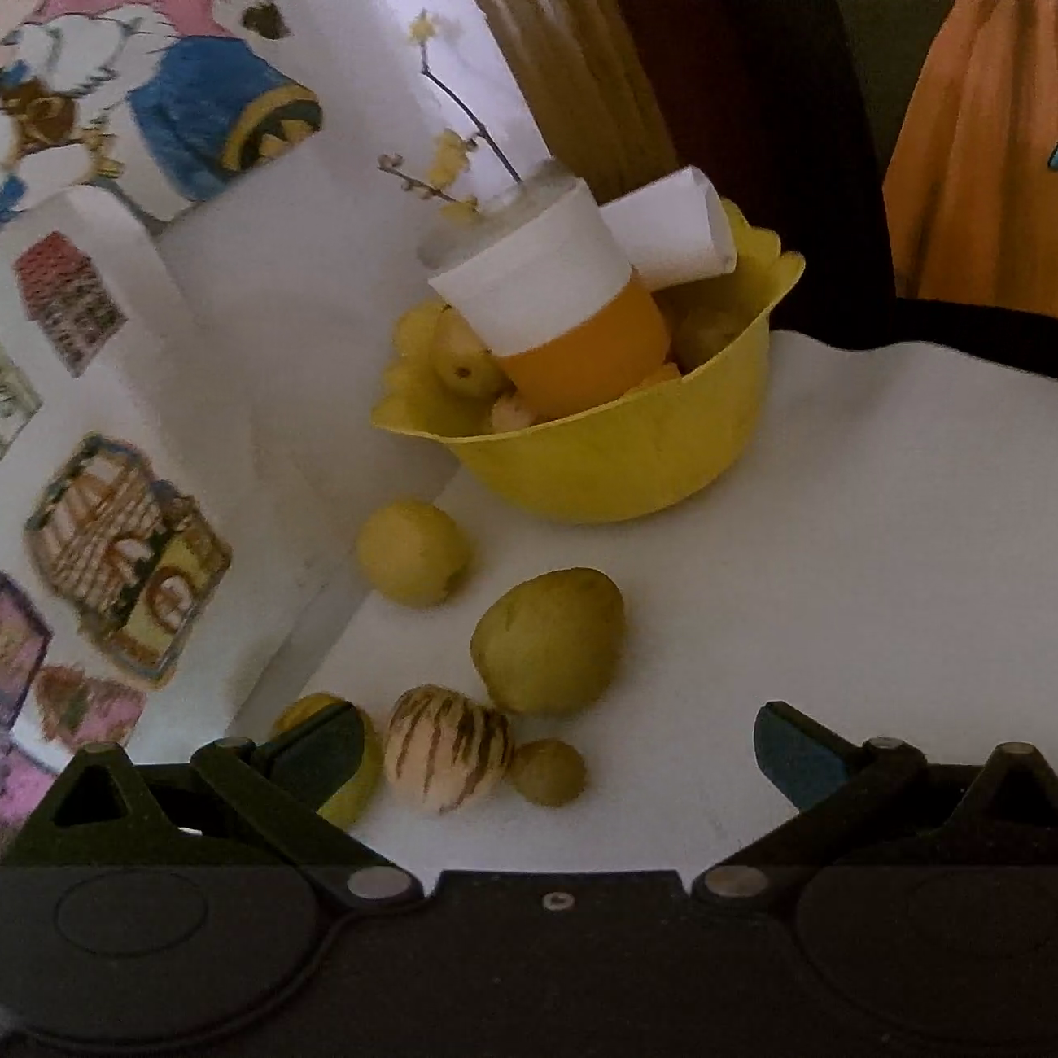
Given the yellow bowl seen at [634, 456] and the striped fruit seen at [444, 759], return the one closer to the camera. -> The striped fruit.
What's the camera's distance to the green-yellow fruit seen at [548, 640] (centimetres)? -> Approx. 22.1 centimetres.
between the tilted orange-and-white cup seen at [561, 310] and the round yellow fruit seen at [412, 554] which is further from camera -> The round yellow fruit.
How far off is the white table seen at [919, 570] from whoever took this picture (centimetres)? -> Approx. 22.4 centimetres.
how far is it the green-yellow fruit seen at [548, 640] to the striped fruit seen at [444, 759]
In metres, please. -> Approx. 0.058 metres.
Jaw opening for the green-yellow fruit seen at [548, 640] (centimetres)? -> Approx. 6.2 centimetres.
